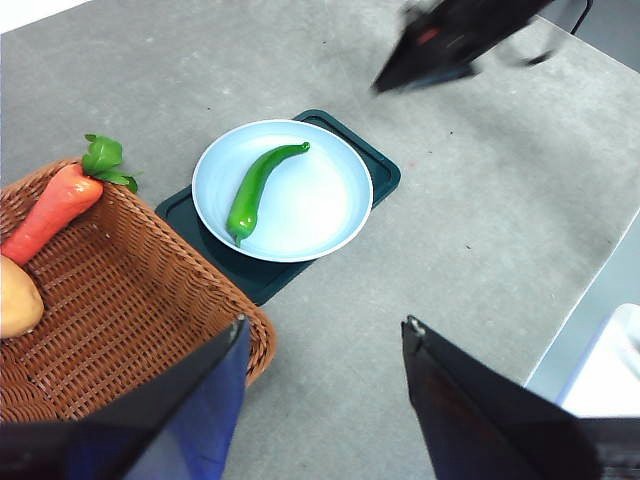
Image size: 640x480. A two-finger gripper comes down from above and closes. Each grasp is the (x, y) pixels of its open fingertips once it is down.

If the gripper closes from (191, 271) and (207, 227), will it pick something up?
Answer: No

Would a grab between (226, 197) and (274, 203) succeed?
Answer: Yes

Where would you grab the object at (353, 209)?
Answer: [[230, 190], [274, 193]]

